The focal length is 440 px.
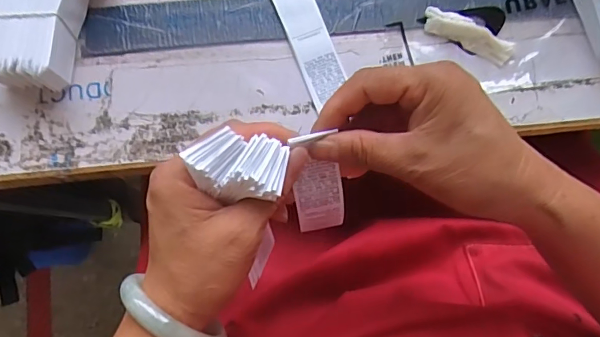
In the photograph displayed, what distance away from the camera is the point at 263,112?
0.342 m

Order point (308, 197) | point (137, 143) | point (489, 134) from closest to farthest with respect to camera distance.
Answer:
point (489, 134), point (308, 197), point (137, 143)

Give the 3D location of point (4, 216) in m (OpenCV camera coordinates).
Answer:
(-0.473, 0.077, 0.708)

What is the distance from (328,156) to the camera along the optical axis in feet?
0.846

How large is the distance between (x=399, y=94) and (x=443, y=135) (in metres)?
0.032

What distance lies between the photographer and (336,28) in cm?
35.5

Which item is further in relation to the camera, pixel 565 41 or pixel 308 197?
pixel 565 41

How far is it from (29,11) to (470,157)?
30.5 centimetres

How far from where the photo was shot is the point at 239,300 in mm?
336

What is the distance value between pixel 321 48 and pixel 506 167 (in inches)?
7.02

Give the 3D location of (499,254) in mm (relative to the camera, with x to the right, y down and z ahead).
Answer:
(165, 71, 366)

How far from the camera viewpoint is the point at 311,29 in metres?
0.352

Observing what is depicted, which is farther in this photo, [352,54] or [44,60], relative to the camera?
[352,54]

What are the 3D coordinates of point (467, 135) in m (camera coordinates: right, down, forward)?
(0.086, -0.017, 0.228)

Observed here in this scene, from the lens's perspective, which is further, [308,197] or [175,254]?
[308,197]

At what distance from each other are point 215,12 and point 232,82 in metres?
0.059

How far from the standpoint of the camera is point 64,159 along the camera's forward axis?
32.6 cm

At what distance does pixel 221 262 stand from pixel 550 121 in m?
0.284

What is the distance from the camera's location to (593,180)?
0.410m

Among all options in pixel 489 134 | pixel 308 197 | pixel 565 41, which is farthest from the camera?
pixel 565 41

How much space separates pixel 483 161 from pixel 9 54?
310 mm

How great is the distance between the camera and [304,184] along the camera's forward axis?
0.900 ft

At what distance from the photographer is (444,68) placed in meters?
0.232
